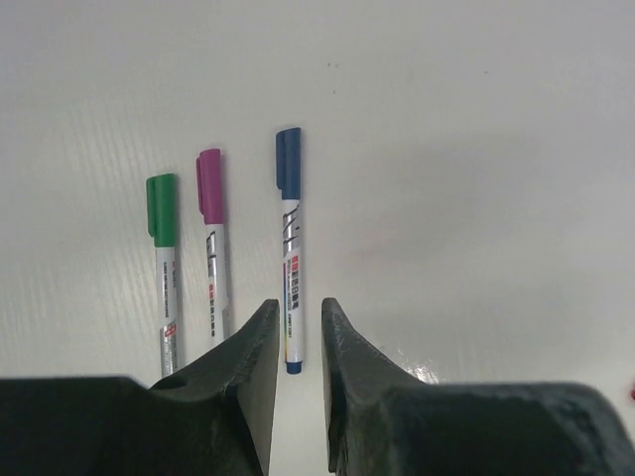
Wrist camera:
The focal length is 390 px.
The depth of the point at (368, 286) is 233 mm.
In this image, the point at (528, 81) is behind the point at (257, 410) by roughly 141 mm.
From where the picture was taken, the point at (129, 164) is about 220 mm away.
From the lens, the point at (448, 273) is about 237 mm away.
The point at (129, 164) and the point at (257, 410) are 177 mm apart.
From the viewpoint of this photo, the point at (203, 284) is 225 mm away.
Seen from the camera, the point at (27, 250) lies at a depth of 215 mm.
